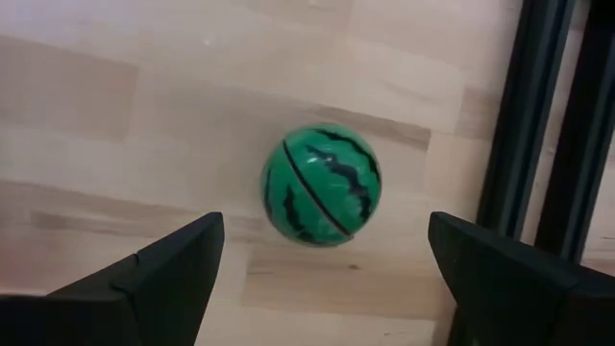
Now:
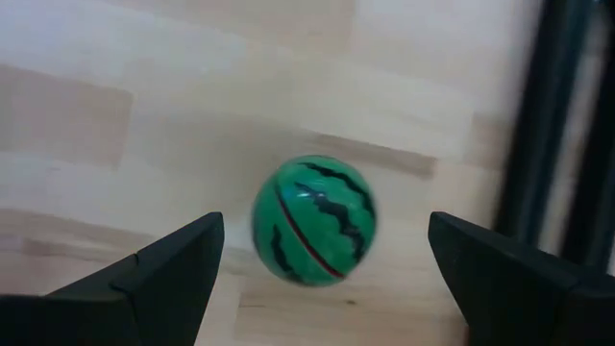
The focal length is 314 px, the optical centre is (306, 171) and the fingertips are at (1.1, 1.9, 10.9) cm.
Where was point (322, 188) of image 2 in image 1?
[332, 151]
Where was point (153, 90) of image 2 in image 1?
[158, 63]
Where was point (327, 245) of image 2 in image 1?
[337, 204]
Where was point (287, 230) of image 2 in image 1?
[300, 189]
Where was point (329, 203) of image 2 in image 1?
[339, 165]
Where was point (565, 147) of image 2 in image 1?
[549, 118]
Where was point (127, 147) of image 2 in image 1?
[133, 121]
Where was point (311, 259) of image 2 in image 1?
[323, 217]
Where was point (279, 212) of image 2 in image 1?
[291, 174]
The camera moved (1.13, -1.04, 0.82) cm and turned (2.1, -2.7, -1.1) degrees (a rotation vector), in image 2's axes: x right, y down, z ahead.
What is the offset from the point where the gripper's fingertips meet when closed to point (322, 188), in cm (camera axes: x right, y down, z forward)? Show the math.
Match in image 1: (332, 151)
Lens distortion: small
Without the rotation = (332, 151) rotated by (-2.1, 2.7, 1.1) degrees = (347, 163)
Parallax in x = 347 - 322 = 25 px
Pixels from centre = 347 - 306 = 41 px
Depth = (focal length * move right - pixels from centre * move ahead) / parallax = (314 * 1.13 - 41 * 0.82) / 25 = (354.82 - 33.62) / 25 = 321.2 / 25 = 12.8 cm
Right of the camera = (x - centre x) * depth / focal length = (322 - 306) * 12.8 / 314 = 0.7 cm
Down from the camera = (y - centre y) * depth / focal length = (188 - 171) * 12.8 / 314 = 0.7 cm
Offset = (right, down, depth) - fingertips = (0.7, 0.7, 12.8) - (1.1, 1.9, 10.9) = (-0.4, -1.2, 1.9) cm
Would the fingertips close on that exact spot? no
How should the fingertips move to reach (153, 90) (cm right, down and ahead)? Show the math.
Match in image 1: (158, 63)
Lens distortion: small
Without the rotation = (158, 63) rotated by (-2.1, 2.7, 1.1) degrees = (179, 75)
Parallax in x = 179 - 153 = 26 px
Pixels from centre = 179 - 306 = -127 px
Depth = (focal length * move right - pixels from centre * move ahead) / parallax = (314 * 1.13 - (-127) * 0.82) / 26 = (354.82 - (-104.14)) / 26 = 458.96 / 26 = 17.7 cm
Right of the camera = (x - centre x) * depth / focal length = (153 - 306) * 17.7 / 314 = -8.6 cm
Down from the camera = (y - centre y) * depth / focal length = (90 - 171) * 17.7 / 314 = -4.6 cm
Offset = (right, down, depth) - fingertips = (-8.6, -4.6, 17.7) - (1.1, 1.9, 10.9) = (-9.7, -6.5, 6.8) cm
Would the fingertips close on that exact spot? no
